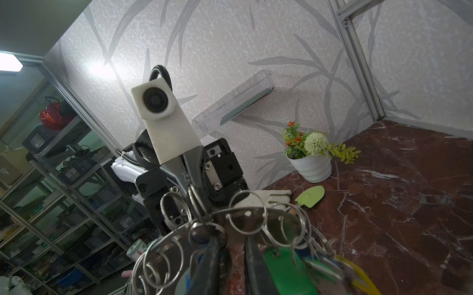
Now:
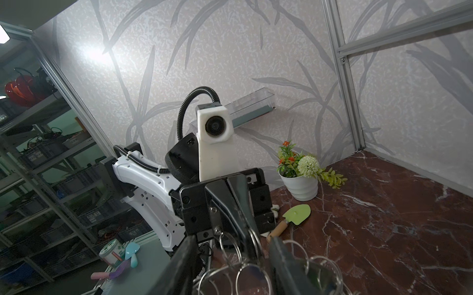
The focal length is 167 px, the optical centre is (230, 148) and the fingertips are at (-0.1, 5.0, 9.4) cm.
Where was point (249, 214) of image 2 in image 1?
[200, 179]
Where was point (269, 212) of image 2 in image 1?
[239, 179]
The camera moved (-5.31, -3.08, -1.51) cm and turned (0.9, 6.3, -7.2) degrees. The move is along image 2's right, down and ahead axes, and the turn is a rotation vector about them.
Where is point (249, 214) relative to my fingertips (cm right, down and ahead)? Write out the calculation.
Match in image 1: (200, 179)
Lens distortion: small
Corrected for the turn = (200, 179) rotated by (-0.9, -6.3, 7.2) degrees = (177, 177)
Parallax in x = 177 - 249 = -72 px
Pixels from centre = 177 - 230 = -53 px
Depth = (focal length * move right - pixels from centre * move ahead) / parallax = (167 * (-5.31) - (-53) * (-1.51)) / (-72) = (-886.77 - 80.03) / (-72) = -966.8 / (-72) = 13.4 cm
Right of the camera: about 1.5 cm
Down from the camera: about 5.0 cm
Offset = (right, down, depth) - fingertips = (1.5, 5.0, 13.4) - (-0.1, 5.0, 9.4) = (1.6, 0.0, 4.0) cm
If I closed now, would that point be between the fingertips? no
